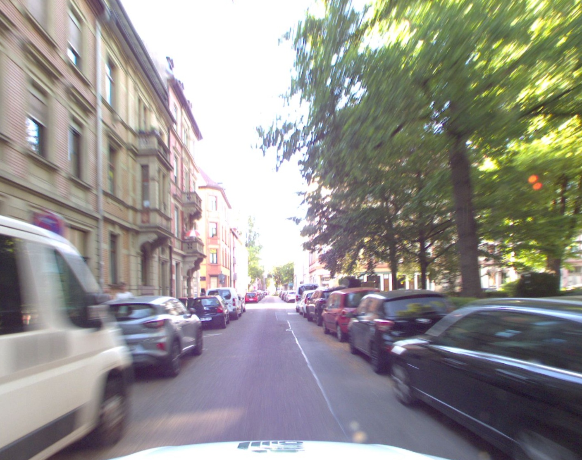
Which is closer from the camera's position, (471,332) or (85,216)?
(471,332)

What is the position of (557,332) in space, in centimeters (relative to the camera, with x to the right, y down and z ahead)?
(187, 73, 289)

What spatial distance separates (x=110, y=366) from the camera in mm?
3865

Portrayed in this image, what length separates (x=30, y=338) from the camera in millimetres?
2618

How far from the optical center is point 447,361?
4.07 metres

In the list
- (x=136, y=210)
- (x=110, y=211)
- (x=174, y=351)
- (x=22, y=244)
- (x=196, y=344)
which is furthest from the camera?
(x=136, y=210)

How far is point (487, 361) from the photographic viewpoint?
3412 millimetres

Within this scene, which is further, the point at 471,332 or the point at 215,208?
the point at 215,208

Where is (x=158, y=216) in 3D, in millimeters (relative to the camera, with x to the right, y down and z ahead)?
(-6363, -605, 18883)

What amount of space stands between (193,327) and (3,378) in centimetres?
695

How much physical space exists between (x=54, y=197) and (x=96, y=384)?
9555mm

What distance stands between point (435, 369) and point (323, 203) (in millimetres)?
21153

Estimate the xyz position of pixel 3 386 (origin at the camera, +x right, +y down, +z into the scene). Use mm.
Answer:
(-1853, 983, 2346)

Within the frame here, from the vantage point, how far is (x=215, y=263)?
4929cm

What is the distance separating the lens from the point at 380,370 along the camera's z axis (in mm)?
7356

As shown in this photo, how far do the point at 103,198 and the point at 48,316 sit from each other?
13.6 metres

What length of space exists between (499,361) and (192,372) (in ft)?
18.7

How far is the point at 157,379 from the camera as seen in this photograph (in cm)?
673

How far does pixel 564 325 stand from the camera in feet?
9.66

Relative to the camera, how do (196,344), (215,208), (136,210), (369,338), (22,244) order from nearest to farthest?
(22,244), (369,338), (196,344), (136,210), (215,208)

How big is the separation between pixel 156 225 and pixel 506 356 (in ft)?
56.6

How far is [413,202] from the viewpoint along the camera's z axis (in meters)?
18.7

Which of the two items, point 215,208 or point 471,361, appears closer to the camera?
point 471,361
